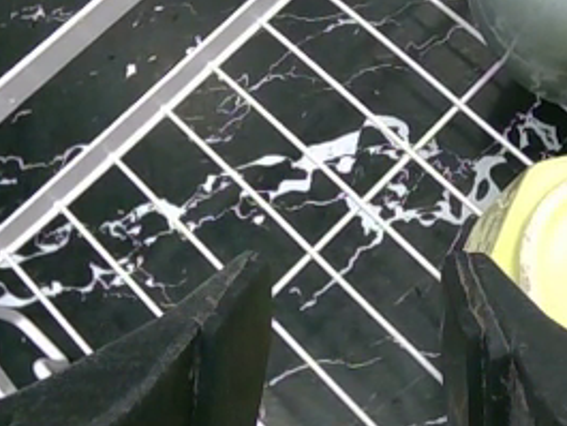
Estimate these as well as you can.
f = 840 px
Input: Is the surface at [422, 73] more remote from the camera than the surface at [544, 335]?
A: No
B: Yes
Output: B
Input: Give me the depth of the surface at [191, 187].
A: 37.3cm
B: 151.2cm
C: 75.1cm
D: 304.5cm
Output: A
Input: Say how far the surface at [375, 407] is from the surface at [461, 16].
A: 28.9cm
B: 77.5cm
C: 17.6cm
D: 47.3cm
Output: C
